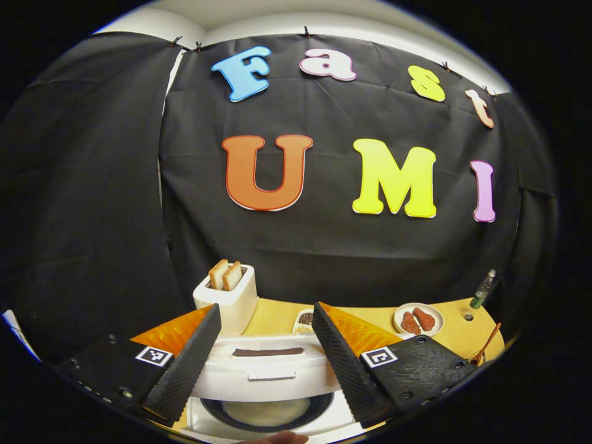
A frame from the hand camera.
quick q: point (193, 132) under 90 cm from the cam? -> yes
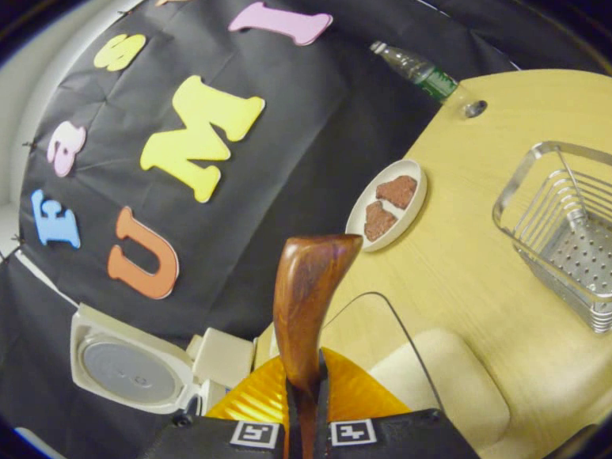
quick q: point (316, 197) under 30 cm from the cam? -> no
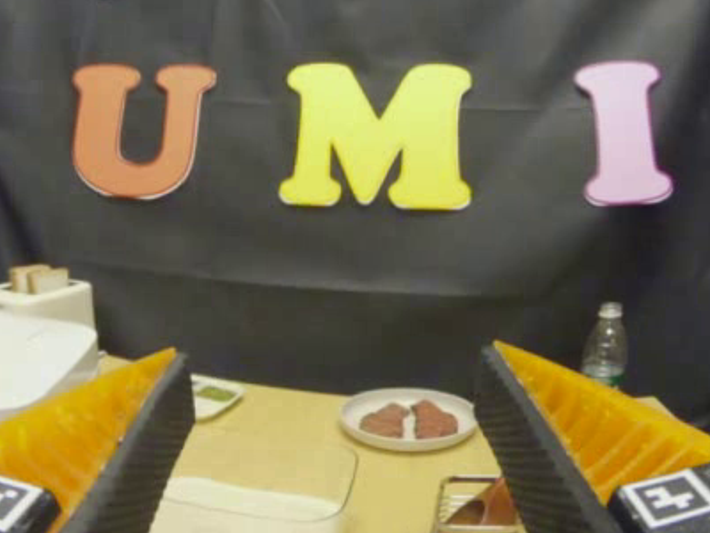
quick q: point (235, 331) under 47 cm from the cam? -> no
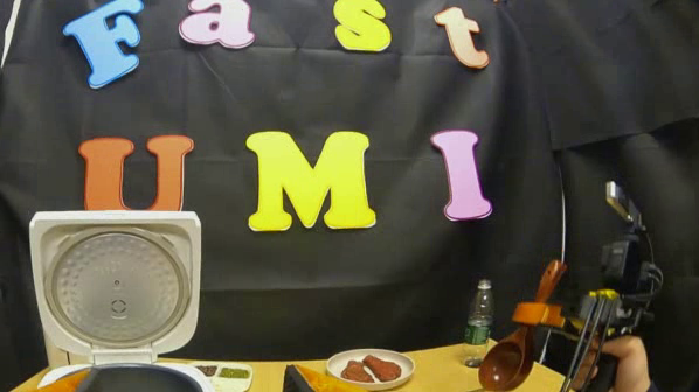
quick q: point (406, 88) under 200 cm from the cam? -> yes
